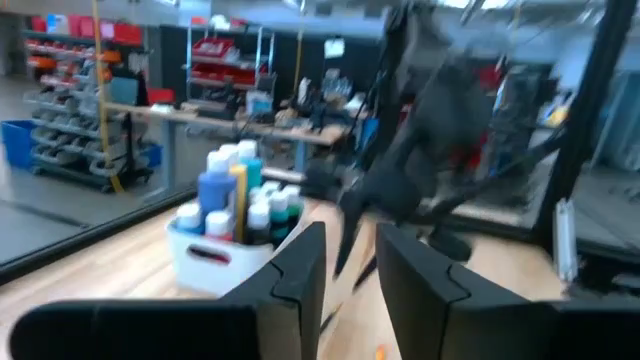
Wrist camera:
Query: Between point (456, 158) and point (319, 317), what's closest to the camera?
Result: point (319, 317)
Query: How far away from the viewer does point (112, 255) sit?
Result: 0.465 metres
Query: how far away is point (538, 282) from the camera in this shot
Result: 0.538 metres
Query: Camera-to-point (258, 186) range?
Result: 0.518 metres
Query: distance camera point (597, 39)
Result: 0.567 metres
Query: How far does point (64, 179) lie from the point of view of this shot?
Result: 2.880 metres
Query: How far are point (258, 186) and point (319, 317) from each other?
Result: 0.438 metres
Query: How far do you reckon point (538, 282) is from point (597, 39)?
Result: 0.439 metres
